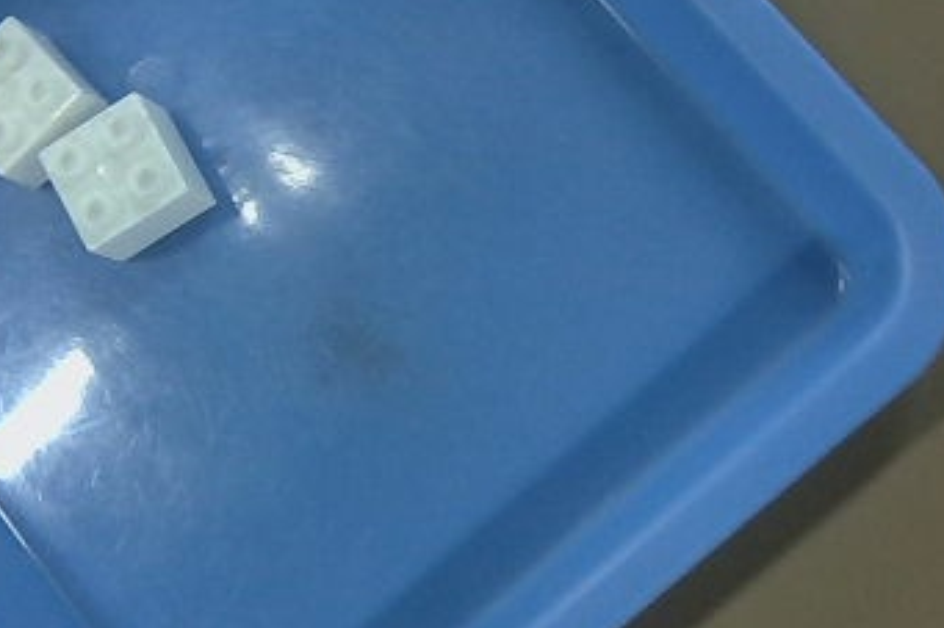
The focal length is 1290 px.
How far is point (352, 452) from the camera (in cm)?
34.6
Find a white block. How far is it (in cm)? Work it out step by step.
Position in the image: (128, 183)
Edges: (88, 119), (162, 236)
Apparent span = √((162 - 88)² + (236 - 119)²) = 138 px
Physical span ≈ 3.6 cm
Distance = focal length · physical span / apparent span = 1290 · 3.6 / 138 = 33.7 cm
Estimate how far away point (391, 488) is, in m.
0.343
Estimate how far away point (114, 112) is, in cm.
34.3
